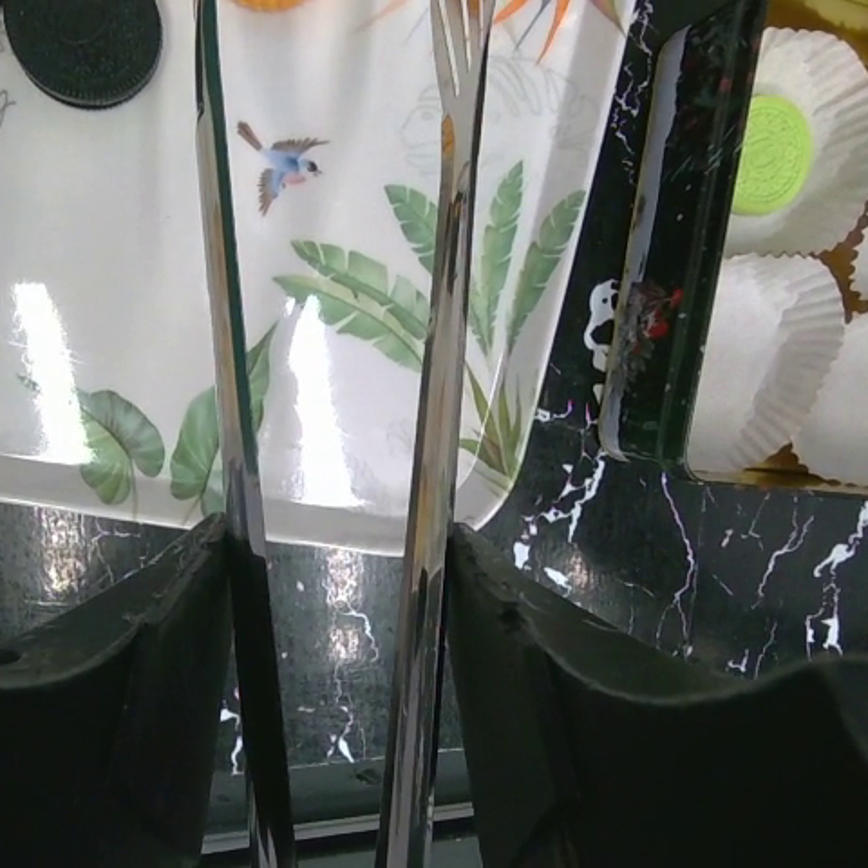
In this photo, which way must the leaf-print tray at 22,254 travel vertically to reach the black cookie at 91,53: up or down? Answer in JSON.

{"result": "up"}

Which horizontal side of the robot's hand does the leaf-print tray at 22,254 occupy in the photo? Answer in JSON.

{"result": "left"}

Gripper to the right of the black cookie? Answer in JSON.

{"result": true}

Would the gripper fingertips undershoot the leaf-print tray at 22,254 given a forward move of 7cm? Answer in JSON.

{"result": true}

Along the gripper's pointing axis, does a displacement of 30cm bring the fingertips beyond the plane level with the black cookie? Answer in JSON.

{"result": true}

